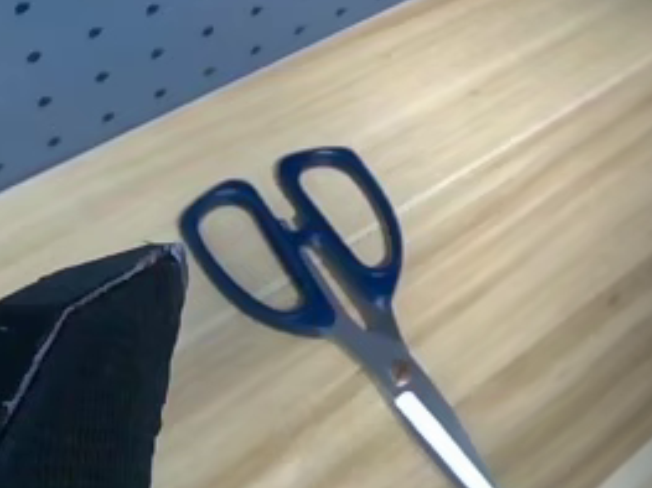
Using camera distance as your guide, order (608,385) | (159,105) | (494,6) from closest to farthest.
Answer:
(608,385), (159,105), (494,6)

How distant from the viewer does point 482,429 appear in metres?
0.36

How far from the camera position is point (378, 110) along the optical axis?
440mm

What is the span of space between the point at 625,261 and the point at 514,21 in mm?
145

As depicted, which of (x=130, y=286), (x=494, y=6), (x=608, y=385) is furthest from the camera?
(x=494, y=6)

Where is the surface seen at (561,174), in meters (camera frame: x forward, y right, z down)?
(0.425, 0.104, -0.031)

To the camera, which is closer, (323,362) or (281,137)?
(323,362)

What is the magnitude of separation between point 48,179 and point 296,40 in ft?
0.42

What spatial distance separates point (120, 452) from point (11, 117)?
1.039 feet

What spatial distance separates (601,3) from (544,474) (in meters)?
0.26

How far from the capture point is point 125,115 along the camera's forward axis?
419mm

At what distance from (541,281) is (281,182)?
0.12 meters

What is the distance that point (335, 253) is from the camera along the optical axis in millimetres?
393

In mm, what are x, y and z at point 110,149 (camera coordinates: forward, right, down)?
(421, -90, -41)

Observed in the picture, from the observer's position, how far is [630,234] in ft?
1.34

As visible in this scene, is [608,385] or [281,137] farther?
[281,137]

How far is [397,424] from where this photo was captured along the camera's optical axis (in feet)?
1.18

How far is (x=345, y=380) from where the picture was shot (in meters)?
0.37

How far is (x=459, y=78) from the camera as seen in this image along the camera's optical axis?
453 millimetres

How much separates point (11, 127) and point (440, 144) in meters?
0.18

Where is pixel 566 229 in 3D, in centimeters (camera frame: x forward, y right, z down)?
(40.9, 10.2, -0.7)

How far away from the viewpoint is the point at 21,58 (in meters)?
0.36

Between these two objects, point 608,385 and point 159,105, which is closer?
point 608,385
